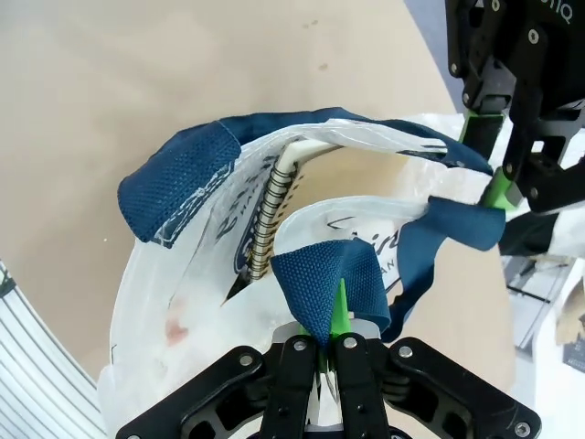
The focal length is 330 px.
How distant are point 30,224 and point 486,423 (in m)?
0.358

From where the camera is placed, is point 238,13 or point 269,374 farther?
point 238,13

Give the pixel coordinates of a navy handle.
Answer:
(320, 279)

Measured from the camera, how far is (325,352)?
0.109 metres

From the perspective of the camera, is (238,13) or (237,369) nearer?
(237,369)

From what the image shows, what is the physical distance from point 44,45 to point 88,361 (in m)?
0.331

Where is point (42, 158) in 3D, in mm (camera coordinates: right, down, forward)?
(-244, -65, 248)

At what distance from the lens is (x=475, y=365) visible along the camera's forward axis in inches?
21.31

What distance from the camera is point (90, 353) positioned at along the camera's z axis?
0.275 meters

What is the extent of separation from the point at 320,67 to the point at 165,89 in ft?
0.615

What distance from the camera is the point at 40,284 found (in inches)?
9.95

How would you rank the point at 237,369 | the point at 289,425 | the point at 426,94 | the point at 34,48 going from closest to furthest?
the point at 289,425 → the point at 237,369 → the point at 34,48 → the point at 426,94

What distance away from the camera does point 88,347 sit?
27.4cm

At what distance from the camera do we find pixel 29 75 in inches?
9.09

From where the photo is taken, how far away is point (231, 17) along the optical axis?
0.323 metres

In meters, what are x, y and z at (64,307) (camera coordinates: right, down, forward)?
(-0.229, 0.080, 0.264)

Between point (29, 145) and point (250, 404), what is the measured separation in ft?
1.028

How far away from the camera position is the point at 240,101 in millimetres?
335
